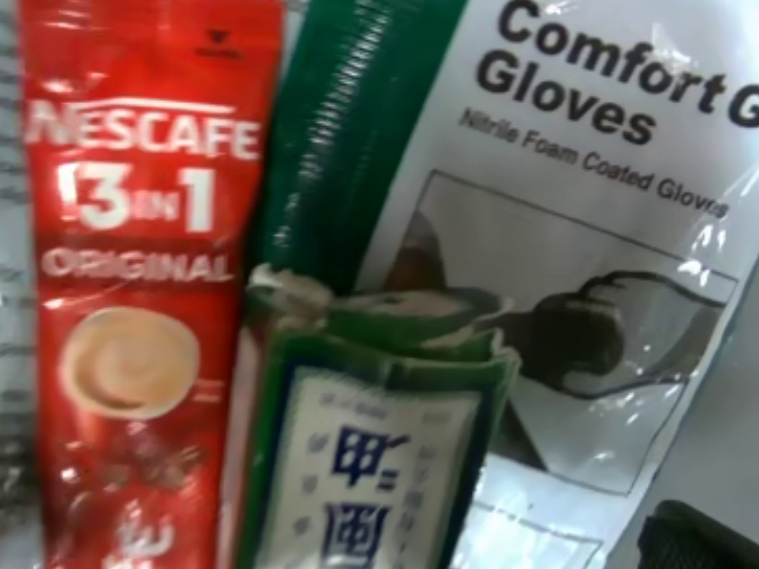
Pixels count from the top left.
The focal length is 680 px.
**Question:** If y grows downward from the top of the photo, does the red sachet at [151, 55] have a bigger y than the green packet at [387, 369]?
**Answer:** no

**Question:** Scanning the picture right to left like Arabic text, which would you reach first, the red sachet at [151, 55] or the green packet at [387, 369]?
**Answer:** the green packet

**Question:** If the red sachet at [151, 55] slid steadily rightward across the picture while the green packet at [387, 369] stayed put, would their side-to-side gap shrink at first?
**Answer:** yes

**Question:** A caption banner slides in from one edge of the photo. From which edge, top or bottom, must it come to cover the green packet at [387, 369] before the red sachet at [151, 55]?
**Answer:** bottom

